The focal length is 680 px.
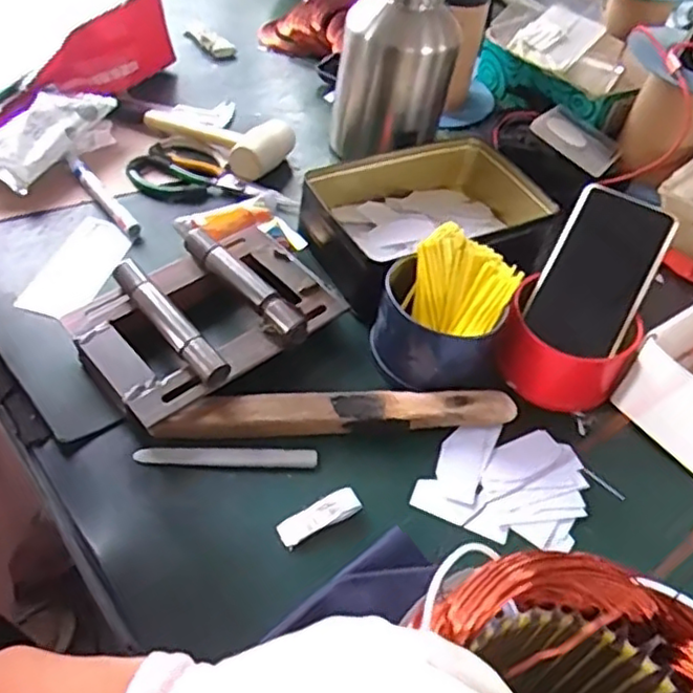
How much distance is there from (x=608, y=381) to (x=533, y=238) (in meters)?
0.18

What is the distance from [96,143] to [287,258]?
1.020ft

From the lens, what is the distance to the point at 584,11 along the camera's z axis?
0.83m

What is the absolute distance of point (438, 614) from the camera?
0.901 ft

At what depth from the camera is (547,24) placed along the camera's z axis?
91.7 centimetres

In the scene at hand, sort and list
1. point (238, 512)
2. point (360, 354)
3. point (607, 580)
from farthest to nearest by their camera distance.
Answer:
point (360, 354)
point (238, 512)
point (607, 580)

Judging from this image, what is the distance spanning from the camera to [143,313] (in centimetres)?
57.1

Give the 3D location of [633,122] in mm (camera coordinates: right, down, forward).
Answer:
(342, -268, 811)

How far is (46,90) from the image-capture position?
0.75 m

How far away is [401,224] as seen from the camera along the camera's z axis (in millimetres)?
682

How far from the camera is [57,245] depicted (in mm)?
643

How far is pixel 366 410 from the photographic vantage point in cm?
53.1

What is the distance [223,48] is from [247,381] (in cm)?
63.4

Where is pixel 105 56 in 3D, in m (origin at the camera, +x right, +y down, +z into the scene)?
(-0.301, -0.362, 0.819)

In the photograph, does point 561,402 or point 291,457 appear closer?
point 291,457

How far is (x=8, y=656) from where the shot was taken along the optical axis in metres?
0.28

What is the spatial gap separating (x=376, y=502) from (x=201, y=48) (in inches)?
29.50

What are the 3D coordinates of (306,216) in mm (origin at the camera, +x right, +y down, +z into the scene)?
(-40, -130, 673)

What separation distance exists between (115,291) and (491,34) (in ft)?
2.13

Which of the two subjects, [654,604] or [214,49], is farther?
[214,49]

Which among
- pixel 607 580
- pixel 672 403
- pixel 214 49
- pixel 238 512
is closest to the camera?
pixel 607 580

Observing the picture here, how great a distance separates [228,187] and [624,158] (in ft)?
1.57

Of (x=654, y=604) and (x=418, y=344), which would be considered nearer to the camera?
(x=654, y=604)
